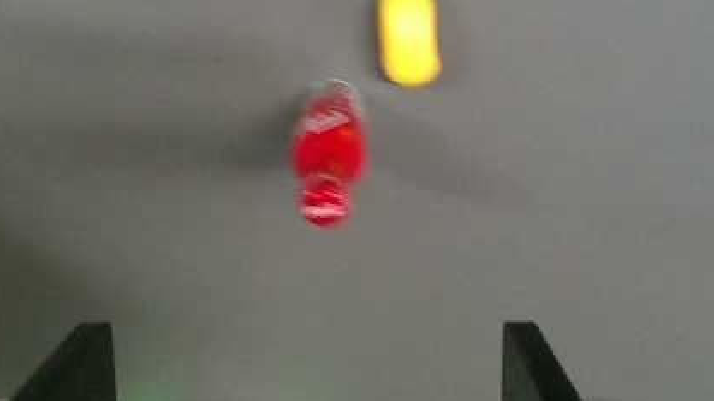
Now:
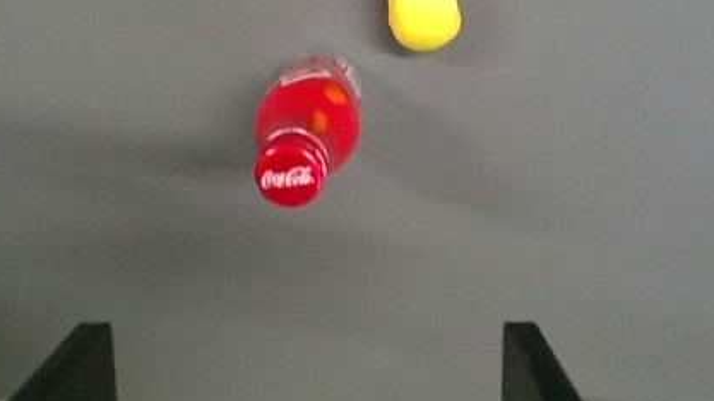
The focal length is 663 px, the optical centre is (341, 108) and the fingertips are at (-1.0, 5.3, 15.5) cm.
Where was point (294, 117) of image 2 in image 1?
[321, 163]
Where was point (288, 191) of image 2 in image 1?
[323, 219]
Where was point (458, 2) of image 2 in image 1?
[437, 51]
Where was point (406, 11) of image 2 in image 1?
[397, 59]
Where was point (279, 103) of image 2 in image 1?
[308, 149]
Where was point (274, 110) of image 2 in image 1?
[305, 155]
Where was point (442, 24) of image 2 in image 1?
[426, 70]
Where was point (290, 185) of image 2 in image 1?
[324, 216]
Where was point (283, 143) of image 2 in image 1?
[318, 188]
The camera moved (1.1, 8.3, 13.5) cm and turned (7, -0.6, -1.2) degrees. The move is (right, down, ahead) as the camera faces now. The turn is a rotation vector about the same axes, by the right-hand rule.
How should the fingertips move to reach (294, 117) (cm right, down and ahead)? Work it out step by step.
In image 1: (321, 163)
Lens distortion: small
With the camera's turn undone = (321, 163) rotated by (-7, 0.6, 1.2) degrees = (326, 245)
Disparity in y = 245 - 117 = 128 px
Pixels from centre = 245 - 108 = 137 px
Depth = (focal length × move down - pixels from centre × move ahead) / disparity = (663 × 8.3 - 137 × 13.5) / 128 = (5502.9 - 1849.5) / 128 = 3653.4 / 128 = 28.5 cm
Right of the camera = (x - centre x) × depth / focal length = (294 - 341) × 28.5 / 663 = -2.0 cm
Down from the camera = (y - centre y) × depth / focal length = (117 - 108) × 28.5 / 663 = 0.4 cm
Offset = (right, down, depth) - fingertips = (-2.0, 0.4, 28.5) - (-1.0, 5.3, 15.5) = (-1.0, -4.9, 13.0) cm
Is that point where the fingertips would close? no
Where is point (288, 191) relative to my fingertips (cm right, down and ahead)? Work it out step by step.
In image 1: (323, 219)
Lens distortion: small
With the camera's turn undone = (323, 219) rotated by (-7, 0.6, 1.2) degrees = (326, 304)
Disparity in y = 304 - 191 = 113 px
Pixels from centre = 304 - 108 = 196 px
Depth = (focal length × move down - pixels from centre × move ahead) / disparity = (663 × 8.3 - 196 × 13.5) / 113 = (5502.9 - 2646) / 113 = 2856.9 / 113 = 25.3 cm
Right of the camera = (x - centre x) × depth / focal length = (288 - 341) × 25.3 / 663 = -2.0 cm
Down from the camera = (y - centre y) × depth / focal length = (191 - 108) × 25.3 / 663 = 3.2 cm
Offset = (right, down, depth) - fingertips = (-2.0, 3.2, 25.3) - (-1.0, 5.3, 15.5) = (-1.0, -2.1, 9.8) cm
Is that point where the fingertips would close? no
